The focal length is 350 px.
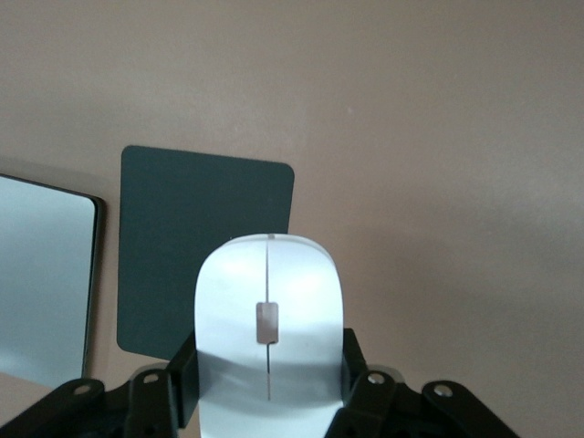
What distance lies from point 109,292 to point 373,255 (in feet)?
0.856

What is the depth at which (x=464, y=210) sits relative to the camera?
287 mm

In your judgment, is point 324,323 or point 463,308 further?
point 463,308

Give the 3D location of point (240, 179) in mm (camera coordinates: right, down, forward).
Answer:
(-48, -38, 310)

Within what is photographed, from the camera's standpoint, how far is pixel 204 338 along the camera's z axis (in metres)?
0.132

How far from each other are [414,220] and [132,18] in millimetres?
298

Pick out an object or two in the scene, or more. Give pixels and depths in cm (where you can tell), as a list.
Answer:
- matte black mat (205, 247)
- white mouse (266, 292): 12.9 cm

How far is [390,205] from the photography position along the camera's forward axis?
0.296 m

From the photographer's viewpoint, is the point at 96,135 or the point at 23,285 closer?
the point at 96,135

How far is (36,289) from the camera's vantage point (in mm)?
353

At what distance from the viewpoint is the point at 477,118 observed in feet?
0.902

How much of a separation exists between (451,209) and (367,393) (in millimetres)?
220

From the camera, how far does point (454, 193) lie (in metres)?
0.286

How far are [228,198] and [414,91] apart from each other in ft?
0.583

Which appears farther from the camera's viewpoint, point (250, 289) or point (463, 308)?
point (463, 308)

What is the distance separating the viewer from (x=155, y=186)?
32.4 cm

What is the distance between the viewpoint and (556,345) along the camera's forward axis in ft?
0.962

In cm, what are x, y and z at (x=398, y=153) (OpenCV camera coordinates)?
(8.4, -5.6, 28.8)
